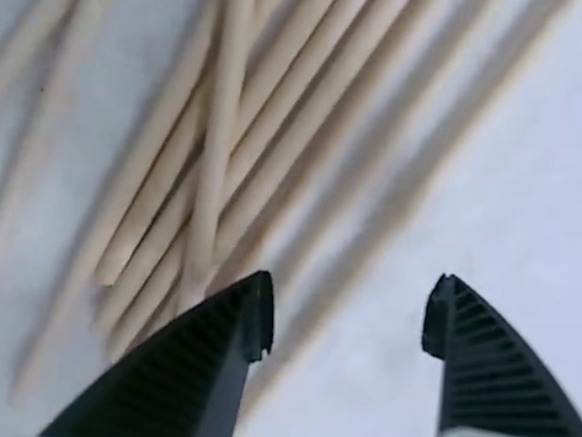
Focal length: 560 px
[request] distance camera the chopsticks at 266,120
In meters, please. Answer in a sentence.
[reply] From the viewpoint of this photo, the chopsticks at 266,120 is 0.133 meters away.
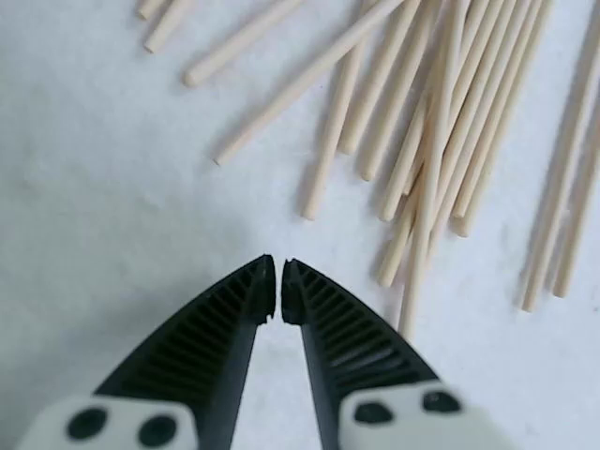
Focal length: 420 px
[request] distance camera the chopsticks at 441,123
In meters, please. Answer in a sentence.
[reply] From the viewpoint of this photo, the chopsticks at 441,123 is 0.167 meters away.
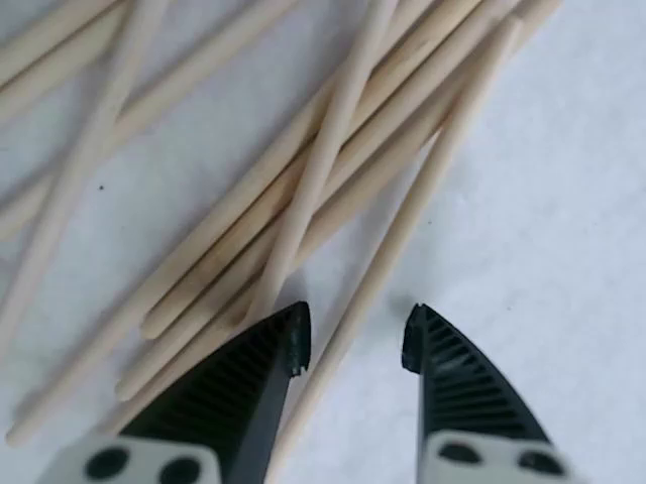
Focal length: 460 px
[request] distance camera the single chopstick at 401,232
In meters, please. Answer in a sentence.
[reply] From the viewpoint of this photo, the single chopstick at 401,232 is 0.134 meters away.
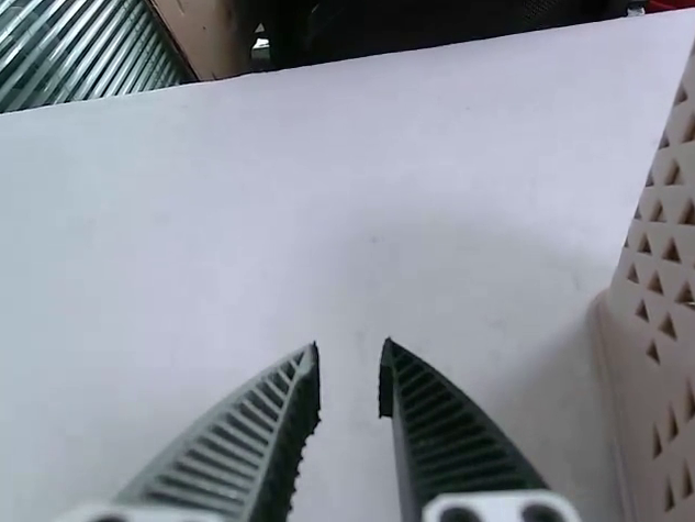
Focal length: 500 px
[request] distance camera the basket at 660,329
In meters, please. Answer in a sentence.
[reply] From the viewpoint of this photo, the basket at 660,329 is 0.143 meters away.
